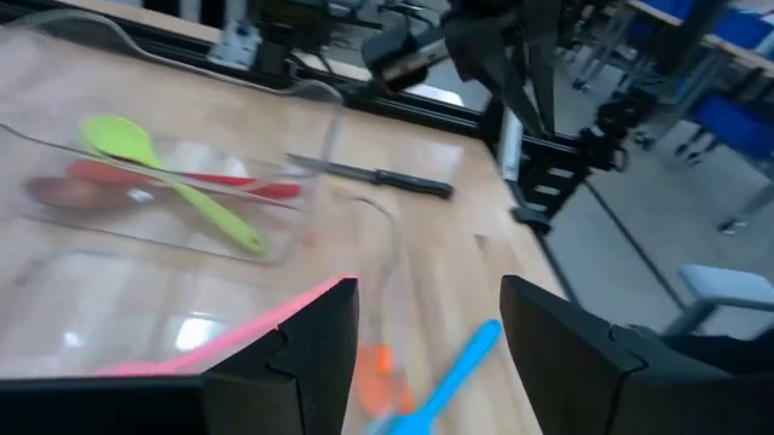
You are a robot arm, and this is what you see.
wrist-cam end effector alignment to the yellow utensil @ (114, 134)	left by 268 mm, up by 8 mm
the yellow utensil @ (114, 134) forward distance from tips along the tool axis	270 mm
